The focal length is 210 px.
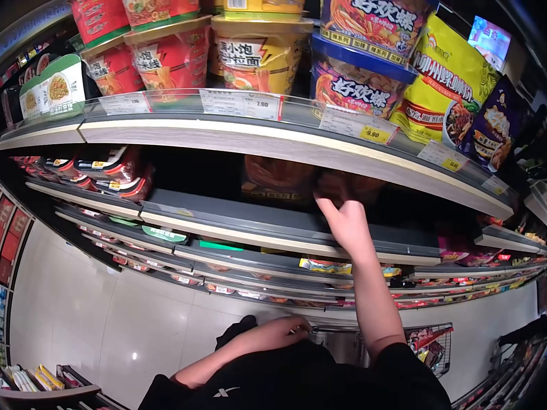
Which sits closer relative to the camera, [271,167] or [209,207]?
[271,167]

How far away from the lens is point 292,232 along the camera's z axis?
480 mm

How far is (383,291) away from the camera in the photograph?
1.177 ft

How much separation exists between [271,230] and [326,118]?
1.014 ft

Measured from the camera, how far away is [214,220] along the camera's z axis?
47.7cm

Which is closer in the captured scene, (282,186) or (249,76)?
(249,76)

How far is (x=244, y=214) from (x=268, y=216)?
2.39 inches

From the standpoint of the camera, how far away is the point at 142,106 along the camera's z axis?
0.731ft

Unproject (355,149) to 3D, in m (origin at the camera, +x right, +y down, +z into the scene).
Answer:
(0.096, -0.064, 0.225)

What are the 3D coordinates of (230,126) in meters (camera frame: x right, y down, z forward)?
(-0.048, -0.088, 0.223)

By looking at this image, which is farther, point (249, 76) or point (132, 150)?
point (132, 150)

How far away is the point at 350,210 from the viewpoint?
367 mm

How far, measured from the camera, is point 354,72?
0.172 meters

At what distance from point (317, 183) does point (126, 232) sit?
77.7 centimetres

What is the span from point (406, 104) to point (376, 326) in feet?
1.412

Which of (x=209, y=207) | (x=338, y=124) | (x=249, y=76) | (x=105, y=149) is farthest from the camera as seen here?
(x=209, y=207)

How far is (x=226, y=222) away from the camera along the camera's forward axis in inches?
18.79

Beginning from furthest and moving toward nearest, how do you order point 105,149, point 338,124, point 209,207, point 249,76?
point 209,207
point 105,149
point 338,124
point 249,76

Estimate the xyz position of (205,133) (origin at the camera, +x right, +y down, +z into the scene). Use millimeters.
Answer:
(-78, -84, 227)

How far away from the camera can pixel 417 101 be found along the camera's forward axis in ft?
0.708

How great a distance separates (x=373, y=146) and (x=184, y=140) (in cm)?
23.8

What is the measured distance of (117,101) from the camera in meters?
0.206

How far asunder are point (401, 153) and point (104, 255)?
6.280ft
